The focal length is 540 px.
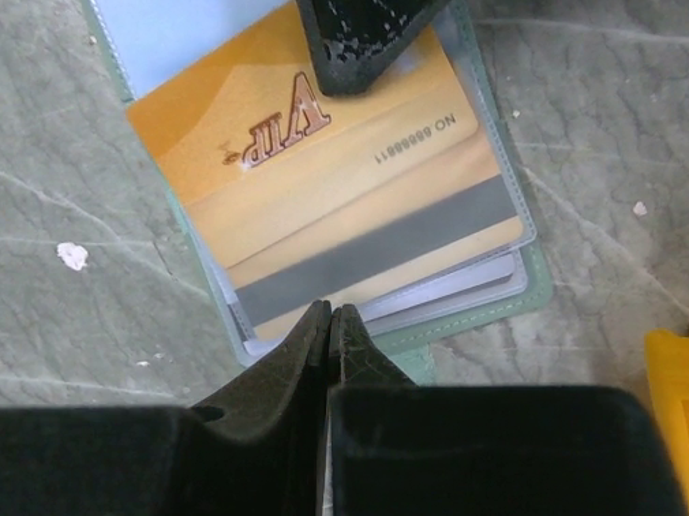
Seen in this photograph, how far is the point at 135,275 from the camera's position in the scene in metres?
0.18

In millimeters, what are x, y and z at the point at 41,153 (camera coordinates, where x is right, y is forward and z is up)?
(-97, 171, 33)

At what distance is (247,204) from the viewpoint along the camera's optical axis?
0.508ft

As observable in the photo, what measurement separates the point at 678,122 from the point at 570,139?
0.102 ft

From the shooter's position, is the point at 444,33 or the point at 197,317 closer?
the point at 444,33

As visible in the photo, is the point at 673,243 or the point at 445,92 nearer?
the point at 445,92

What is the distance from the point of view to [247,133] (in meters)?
0.15

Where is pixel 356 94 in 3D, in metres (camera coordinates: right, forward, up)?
(0.003, 0.143, 0.044)

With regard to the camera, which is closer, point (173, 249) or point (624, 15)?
point (624, 15)

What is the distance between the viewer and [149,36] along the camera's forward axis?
0.15 m

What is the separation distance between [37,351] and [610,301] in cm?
19.4

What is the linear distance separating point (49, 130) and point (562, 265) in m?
0.17

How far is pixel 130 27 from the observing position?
0.15m

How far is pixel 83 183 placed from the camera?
0.17 meters

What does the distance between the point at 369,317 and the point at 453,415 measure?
0.13 metres

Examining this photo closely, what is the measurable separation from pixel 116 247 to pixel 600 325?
15.9 centimetres

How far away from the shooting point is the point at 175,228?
17.4 centimetres

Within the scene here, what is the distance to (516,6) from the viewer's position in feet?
0.49

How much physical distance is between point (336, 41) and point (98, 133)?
3.51 inches

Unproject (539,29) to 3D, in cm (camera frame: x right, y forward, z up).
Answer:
(5.6, 15.0, 6.5)

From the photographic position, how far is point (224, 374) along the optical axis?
185mm
